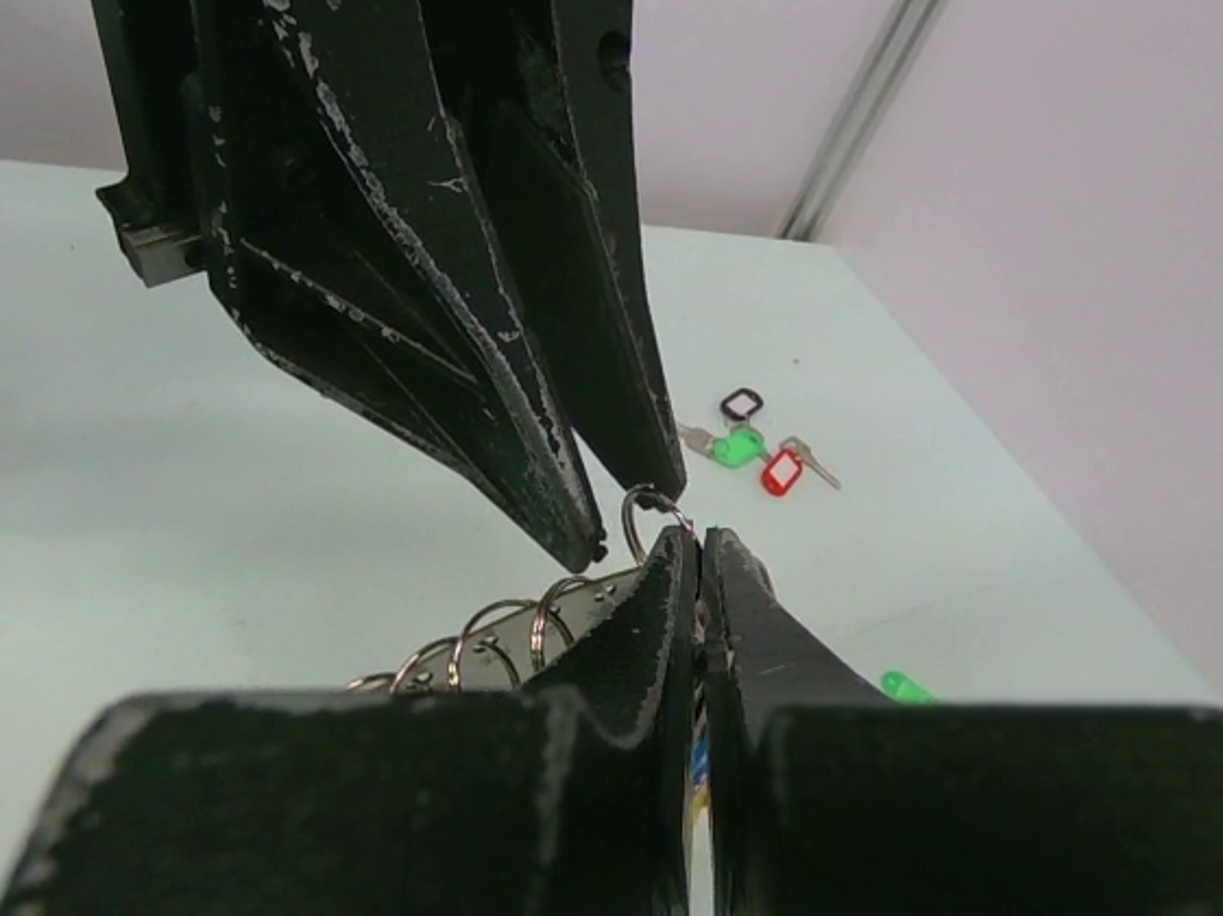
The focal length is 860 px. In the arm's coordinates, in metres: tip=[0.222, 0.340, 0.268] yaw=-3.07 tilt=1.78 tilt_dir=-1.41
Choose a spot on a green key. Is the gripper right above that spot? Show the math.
Green key: at (744, 446)
Going straight down, the gripper lands: below the image
Gap right in the image ~ 0.117 m
Gap up in the image ~ 0.362 m
Image right, in the arm's axes = (cos(yaw), sin(yaw)) = (cos(-3.07), sin(-3.07)) = (-0.997, -0.072)
Image up, in the arm's axes = (-sin(yaw), cos(yaw)) = (0.072, -0.997)
Move = gap right * image right + gap up * image up = 0.117 * (-0.997, -0.072) + 0.362 * (0.072, -0.997) = (-0.091, -0.369) m
Goal = tip + move = (0.222, 0.340) + (-0.091, -0.369) = (0.131, -0.029) m
Length of the move = sqrt((-0.091)**2 + (-0.369)**2) = 0.380 m
Lined up (within 0.02 m)? 0.380 >= 0.02, so no
